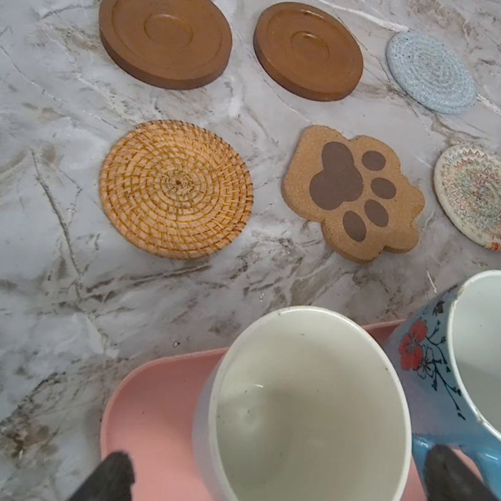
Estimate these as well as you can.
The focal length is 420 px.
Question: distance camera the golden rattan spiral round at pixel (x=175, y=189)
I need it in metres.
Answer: ~0.296 metres.

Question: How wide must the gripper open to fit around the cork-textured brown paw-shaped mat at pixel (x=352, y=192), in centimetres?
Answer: ~12.4 centimetres.

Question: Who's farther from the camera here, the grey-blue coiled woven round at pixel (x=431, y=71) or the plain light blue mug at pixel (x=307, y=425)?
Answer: The grey-blue coiled woven round.

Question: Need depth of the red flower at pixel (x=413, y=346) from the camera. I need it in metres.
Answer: ~0.214 metres.

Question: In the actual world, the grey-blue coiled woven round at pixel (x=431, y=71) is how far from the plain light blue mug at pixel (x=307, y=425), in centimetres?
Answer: ~36.7 centimetres.

